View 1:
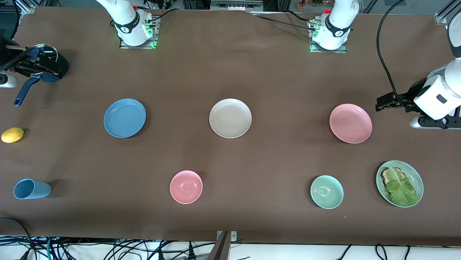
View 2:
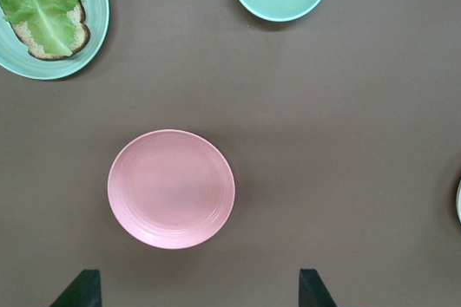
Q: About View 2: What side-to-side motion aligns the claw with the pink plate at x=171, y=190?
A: 73 mm left.
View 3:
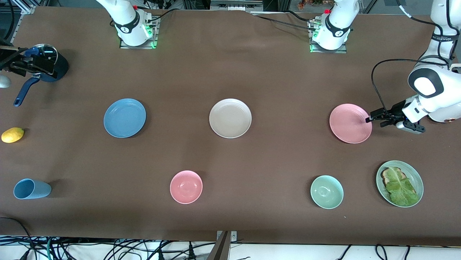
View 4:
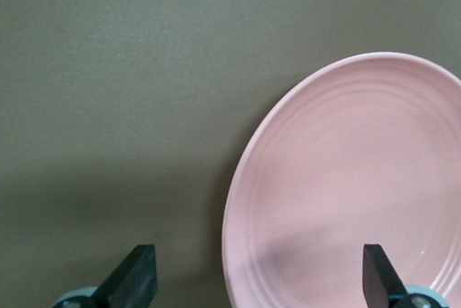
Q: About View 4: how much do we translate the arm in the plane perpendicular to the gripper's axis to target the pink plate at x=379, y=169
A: 73 mm right and 24 mm up.
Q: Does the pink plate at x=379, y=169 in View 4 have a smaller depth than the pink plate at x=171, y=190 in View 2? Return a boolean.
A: True
